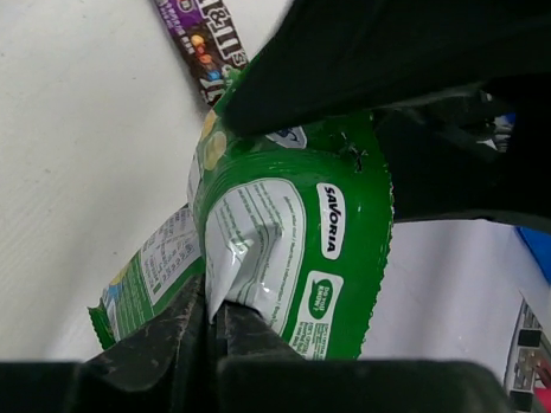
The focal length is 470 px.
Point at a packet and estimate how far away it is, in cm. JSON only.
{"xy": [194, 12], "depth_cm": 34.5}
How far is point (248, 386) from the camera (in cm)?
3.3
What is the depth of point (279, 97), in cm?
12.8
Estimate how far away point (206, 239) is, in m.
0.13
